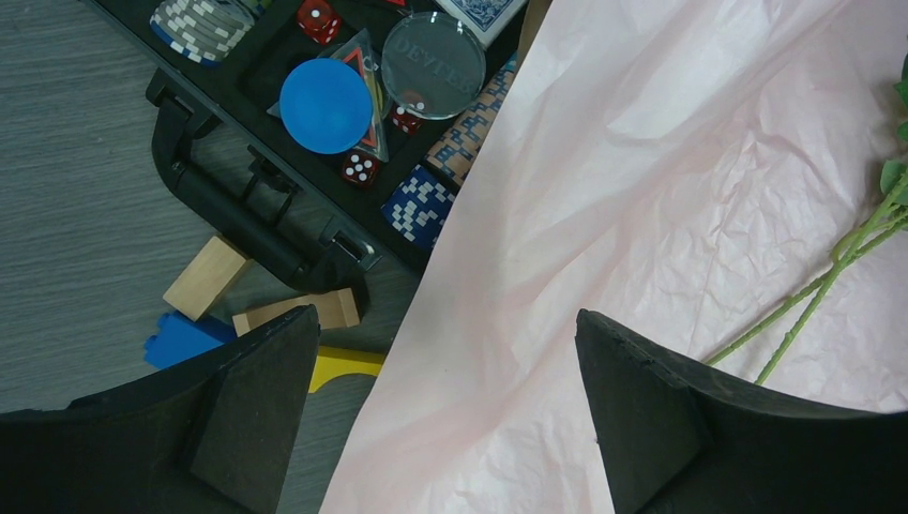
If I flick the wooden block at <218, 265> sideways toward whichever left-or-right border of the image is farthest, does it go left or right?
a) right
b) left
a) right
Suppose the black case at <202, 96> moved straight down the image without any sideways drift. Would it end up in the right half of the frame?
a) yes
b) no
b) no
